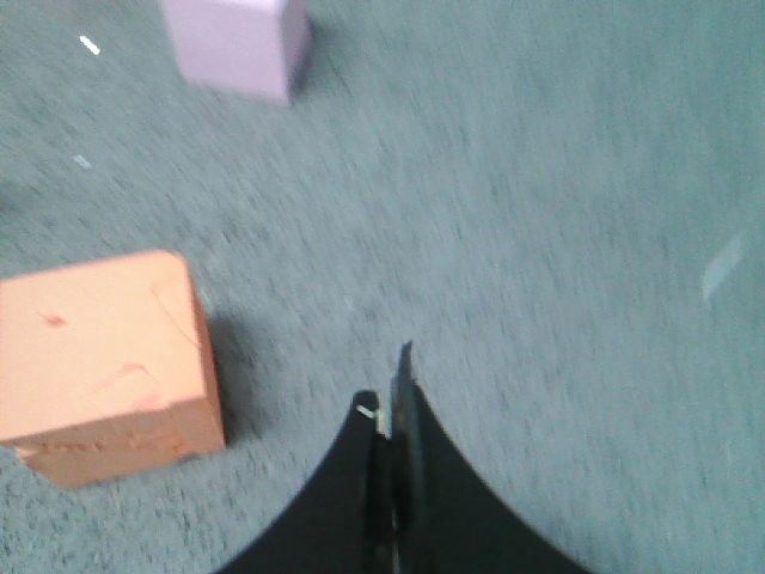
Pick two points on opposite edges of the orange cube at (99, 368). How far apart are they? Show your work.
True span ≈ 8.1 cm
Endpoints: (79, 264), (121, 474)
Apparent span = sqrt((121 - 79)^2 + (474 - 264)^2) = 214 px
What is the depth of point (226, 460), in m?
0.241
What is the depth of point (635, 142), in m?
0.370
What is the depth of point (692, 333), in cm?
29.8
